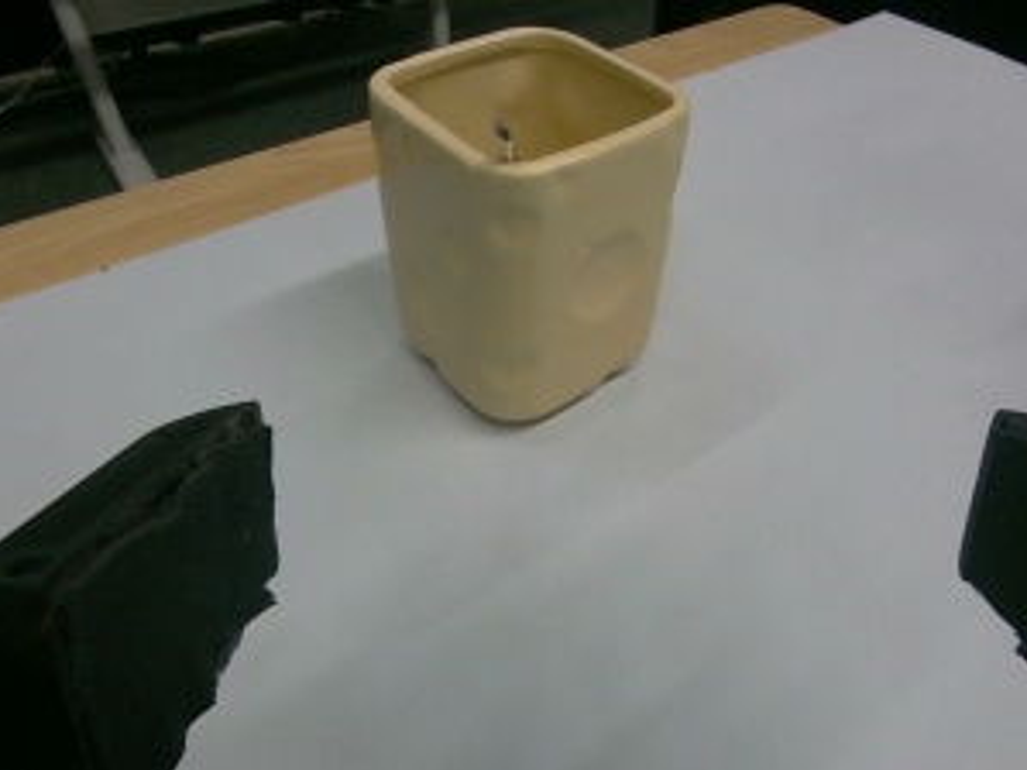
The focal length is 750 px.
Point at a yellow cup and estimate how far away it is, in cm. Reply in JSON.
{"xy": [527, 128], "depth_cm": 28.7}
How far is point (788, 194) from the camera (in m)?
0.404
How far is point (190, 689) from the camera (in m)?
0.071
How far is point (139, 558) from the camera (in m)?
0.064
